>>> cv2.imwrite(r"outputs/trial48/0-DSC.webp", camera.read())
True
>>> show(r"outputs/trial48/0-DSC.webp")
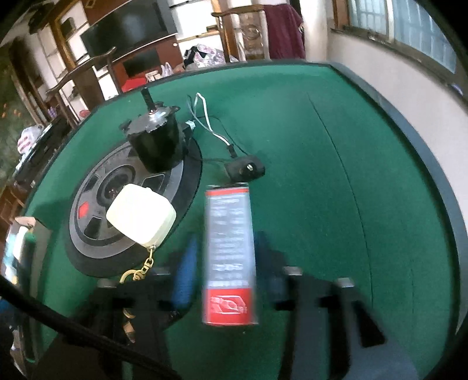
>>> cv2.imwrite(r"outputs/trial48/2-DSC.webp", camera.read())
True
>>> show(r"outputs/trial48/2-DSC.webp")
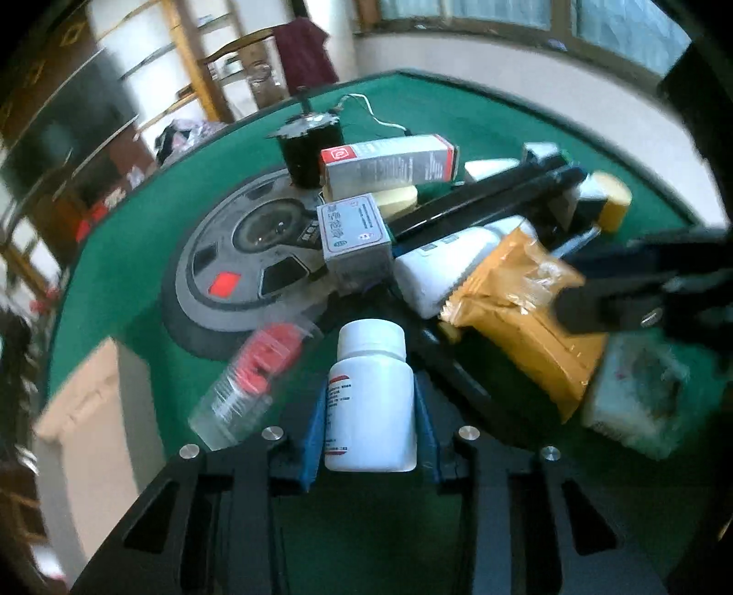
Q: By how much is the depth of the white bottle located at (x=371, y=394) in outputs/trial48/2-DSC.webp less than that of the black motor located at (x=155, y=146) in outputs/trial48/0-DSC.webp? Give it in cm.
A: 7.6 cm
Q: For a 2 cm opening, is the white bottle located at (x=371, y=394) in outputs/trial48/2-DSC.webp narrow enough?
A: no
